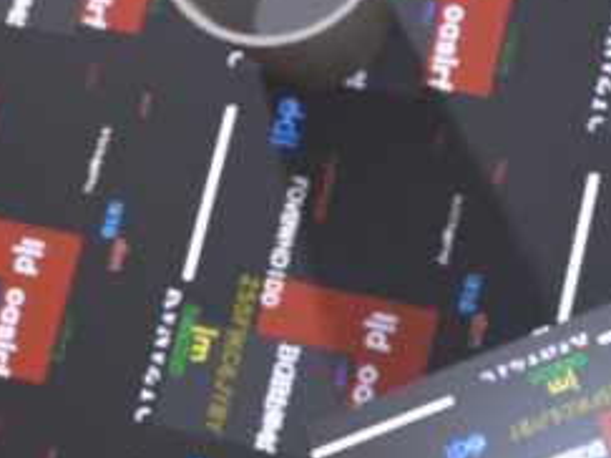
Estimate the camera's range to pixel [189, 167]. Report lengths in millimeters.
530 millimeters.
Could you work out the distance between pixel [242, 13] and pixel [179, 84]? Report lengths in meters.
0.041 meters.
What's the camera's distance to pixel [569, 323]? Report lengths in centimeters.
41.6 centimeters.
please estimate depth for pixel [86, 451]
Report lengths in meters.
0.512 meters.
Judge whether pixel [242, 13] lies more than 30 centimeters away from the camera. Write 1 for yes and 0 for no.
1
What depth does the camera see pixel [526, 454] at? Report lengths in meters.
0.409 meters.
